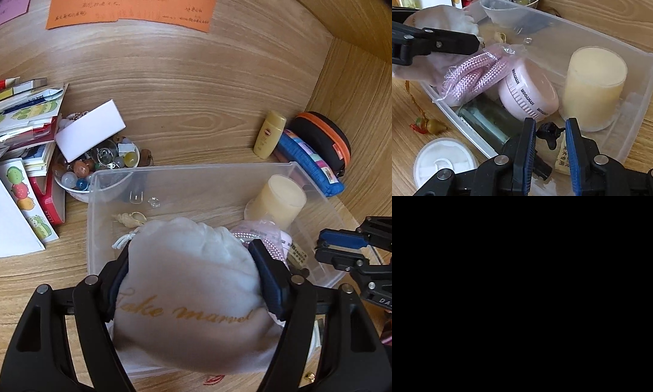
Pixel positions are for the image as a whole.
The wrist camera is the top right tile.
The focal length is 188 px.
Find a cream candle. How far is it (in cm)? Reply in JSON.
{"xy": [594, 86], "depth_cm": 14.8}
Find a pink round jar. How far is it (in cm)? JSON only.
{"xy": [527, 95], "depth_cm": 15.1}
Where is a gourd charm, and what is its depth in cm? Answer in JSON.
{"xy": [430, 125], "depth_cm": 17.3}
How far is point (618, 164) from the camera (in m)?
0.071
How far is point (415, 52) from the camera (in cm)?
10.3
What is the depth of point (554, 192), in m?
0.148
